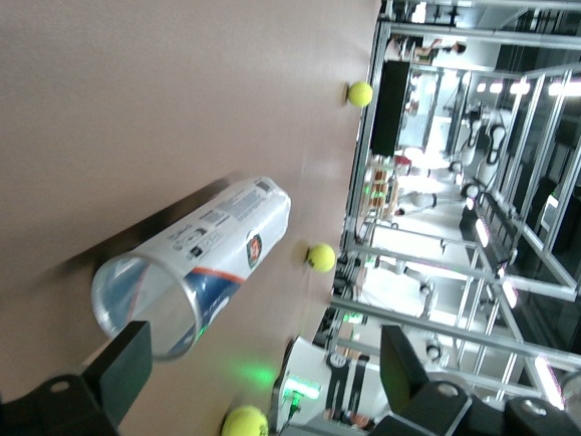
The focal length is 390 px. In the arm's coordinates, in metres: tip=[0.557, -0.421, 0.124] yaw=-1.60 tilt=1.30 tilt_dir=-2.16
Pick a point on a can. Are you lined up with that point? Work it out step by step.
Can: at (130, 282)
Spot straight below the gripper: (29, 278)
Gap right in the image ≈ 0.048 m
Gap up in the image ≈ -0.051 m
Image right, in the arm's axes = (cos(yaw), sin(yaw)) = (cos(-1.60), sin(-1.60)) = (-0.029, -1.000)
Image up, in the arm's axes = (-sin(yaw), cos(yaw)) = (1.000, -0.029)
Move = gap right · image right + gap up · image up = 0.048 · (-0.029, -1.000) + (-0.051) · (1.000, -0.029) = (-0.052, -0.047) m
Target = tip + move = (0.557, -0.421) + (-0.052, -0.047) = (0.505, -0.468) m
Length of the move = √((-0.052)² + (-0.047)²) = 0.070 m
Lined up (within 0.02 m)? 0.070 ≥ 0.02, so no
